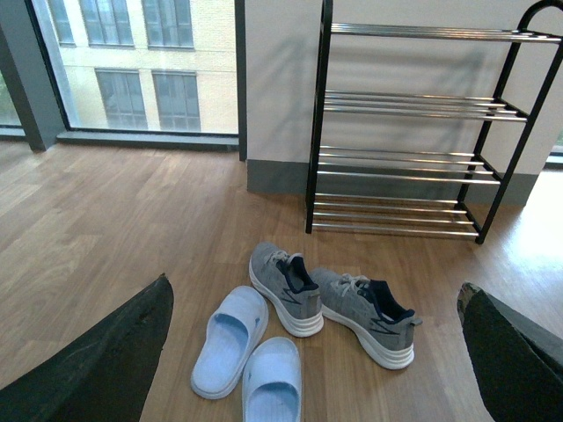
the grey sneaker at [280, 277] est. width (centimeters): 9.5
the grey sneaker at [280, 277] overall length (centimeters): 23.9
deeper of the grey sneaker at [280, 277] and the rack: rack
